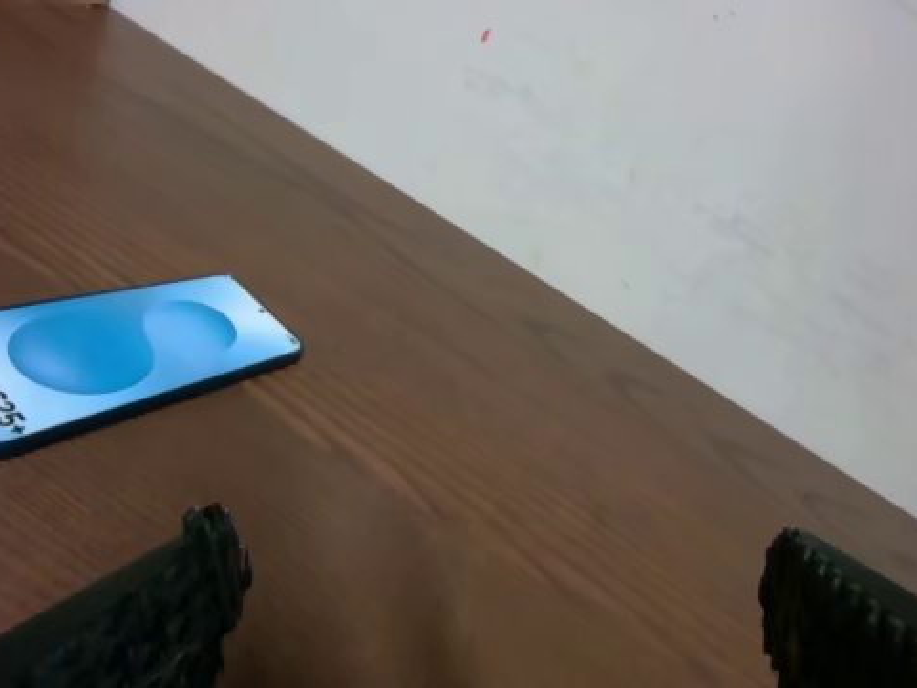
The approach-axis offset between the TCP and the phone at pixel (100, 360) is 17.9 cm.
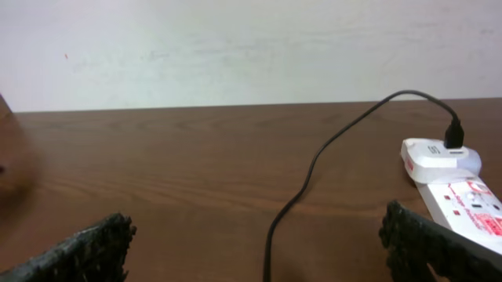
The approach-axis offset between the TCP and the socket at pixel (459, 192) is 16.1 cm.
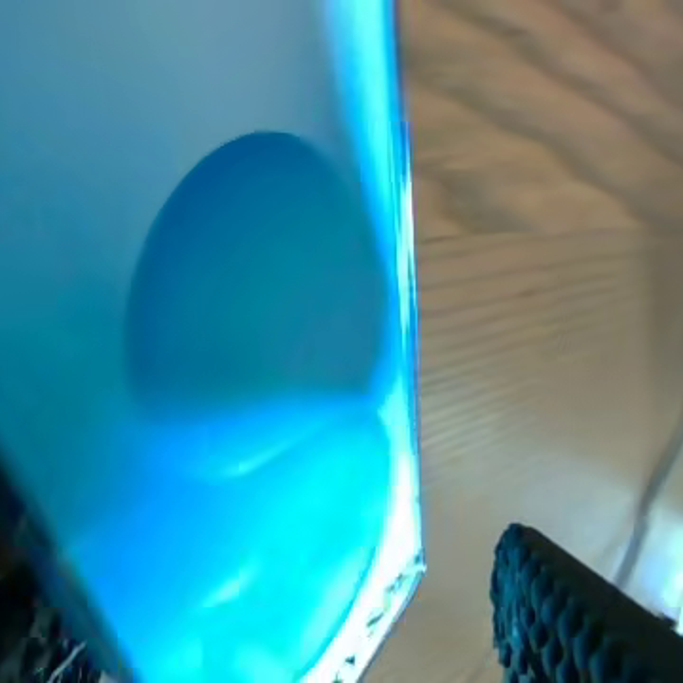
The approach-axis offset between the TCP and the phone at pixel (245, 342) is 0.9 cm.
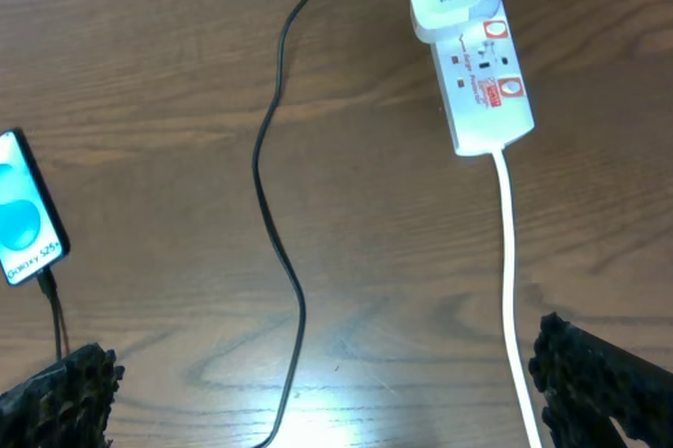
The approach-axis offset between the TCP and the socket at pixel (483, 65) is 30.7 cm.
